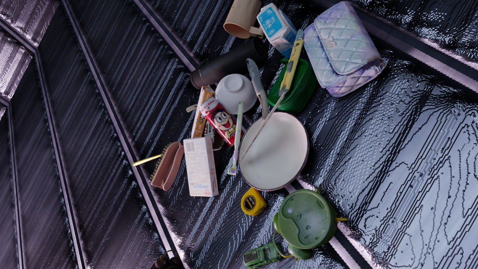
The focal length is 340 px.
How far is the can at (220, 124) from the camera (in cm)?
89.0
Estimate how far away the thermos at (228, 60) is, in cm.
99.1
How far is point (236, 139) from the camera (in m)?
0.842
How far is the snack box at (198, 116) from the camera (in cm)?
96.4
